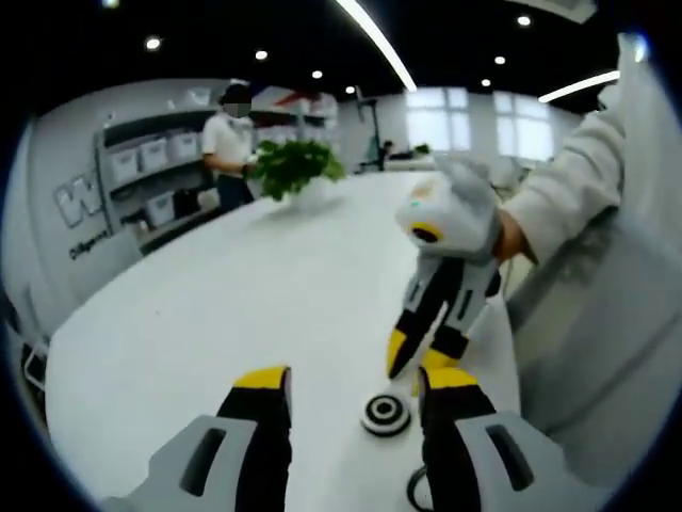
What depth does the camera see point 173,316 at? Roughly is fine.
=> 13 in
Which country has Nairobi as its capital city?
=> Nairobi is the capital city of Kenya.
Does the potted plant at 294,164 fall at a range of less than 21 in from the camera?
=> No
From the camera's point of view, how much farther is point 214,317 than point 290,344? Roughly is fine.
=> 2 in
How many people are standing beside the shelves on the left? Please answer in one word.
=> One
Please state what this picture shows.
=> The picture shows a fisheye view from a gripper over a white table, with another yellow-tipped gripper held by a person in a white sleeve on the right.
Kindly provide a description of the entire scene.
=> A large white table with rounded ends fills much of a bright room that has a dark ceiling with spotlights and strip lights. A leafy green plant stands on the table, and a person in a light top and dark trousers is near shelves of pale bins on the left. In the foreground, yellow-tipped gripper jaws frame a small round black-and-white object, while a second gripper reaches in from the right.
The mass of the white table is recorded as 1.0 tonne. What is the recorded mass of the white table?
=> The recorded mass of the white table is 1.0 tonne.
